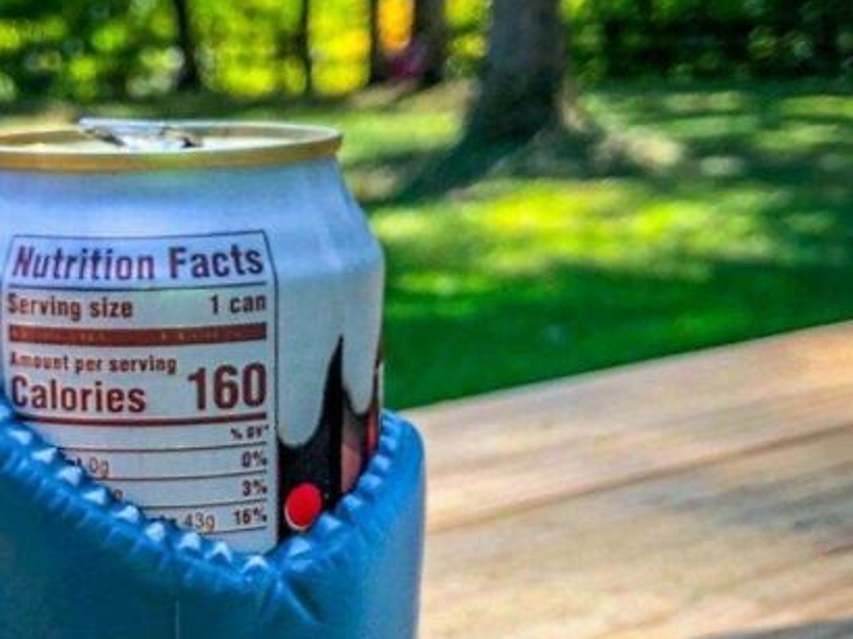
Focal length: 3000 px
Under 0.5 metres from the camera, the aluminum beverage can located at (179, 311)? Yep
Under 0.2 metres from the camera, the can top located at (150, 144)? Nope
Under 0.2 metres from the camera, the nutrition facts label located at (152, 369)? Nope
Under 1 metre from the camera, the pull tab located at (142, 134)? Yep
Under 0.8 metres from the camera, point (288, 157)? Yep
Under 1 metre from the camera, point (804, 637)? Yep
